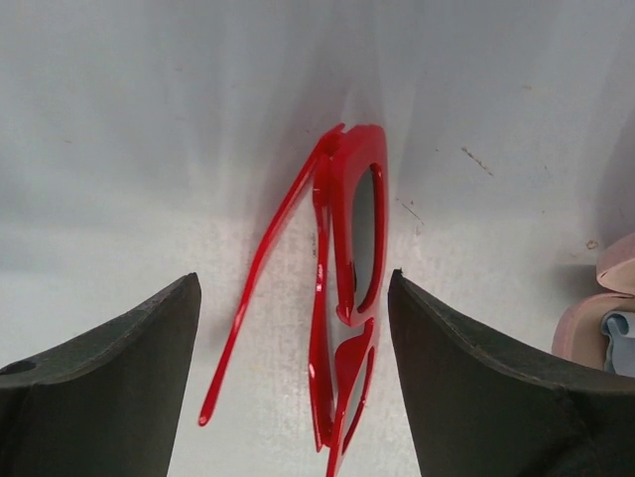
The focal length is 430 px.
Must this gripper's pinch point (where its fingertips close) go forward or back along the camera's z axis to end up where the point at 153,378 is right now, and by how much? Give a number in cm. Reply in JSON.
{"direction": "back", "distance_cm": 4.9}

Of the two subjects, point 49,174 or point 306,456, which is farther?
point 306,456

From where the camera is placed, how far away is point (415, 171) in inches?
6.11

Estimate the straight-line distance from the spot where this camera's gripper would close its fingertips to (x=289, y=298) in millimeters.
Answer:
37

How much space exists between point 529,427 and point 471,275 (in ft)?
0.386

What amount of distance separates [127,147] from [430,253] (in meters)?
0.123

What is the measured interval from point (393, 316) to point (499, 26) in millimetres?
96

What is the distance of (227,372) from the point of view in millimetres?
208

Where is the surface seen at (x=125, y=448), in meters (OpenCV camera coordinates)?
(-0.039, 0.042, 0.084)

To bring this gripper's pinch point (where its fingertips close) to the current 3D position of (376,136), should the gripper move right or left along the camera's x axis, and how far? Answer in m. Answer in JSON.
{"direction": "right", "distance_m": 0.028}

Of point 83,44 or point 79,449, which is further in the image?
point 83,44

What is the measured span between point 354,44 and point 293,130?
0.034m

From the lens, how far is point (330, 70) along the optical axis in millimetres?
140

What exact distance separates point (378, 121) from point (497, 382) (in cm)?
9.9

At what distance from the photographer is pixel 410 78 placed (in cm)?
14.0

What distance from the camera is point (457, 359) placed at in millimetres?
88

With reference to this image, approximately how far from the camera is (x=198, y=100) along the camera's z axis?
14.6cm

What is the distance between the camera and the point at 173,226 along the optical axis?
0.170 m

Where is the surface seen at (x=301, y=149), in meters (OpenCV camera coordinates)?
(-0.006, -0.032, 0.153)

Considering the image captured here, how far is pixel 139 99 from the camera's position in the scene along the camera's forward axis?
0.147 metres

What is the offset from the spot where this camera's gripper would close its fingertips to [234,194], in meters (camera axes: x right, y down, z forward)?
(-0.023, -0.034, 0.013)

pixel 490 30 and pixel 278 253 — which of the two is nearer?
pixel 490 30

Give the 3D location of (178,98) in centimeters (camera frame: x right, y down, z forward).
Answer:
(-4.9, -4.8, 14.6)

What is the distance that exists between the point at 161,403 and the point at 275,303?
84 millimetres

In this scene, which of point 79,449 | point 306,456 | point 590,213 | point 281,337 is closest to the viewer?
point 79,449

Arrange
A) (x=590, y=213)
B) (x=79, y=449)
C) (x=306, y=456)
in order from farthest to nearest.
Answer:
(x=306, y=456) → (x=590, y=213) → (x=79, y=449)

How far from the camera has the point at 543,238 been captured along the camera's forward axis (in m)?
0.165
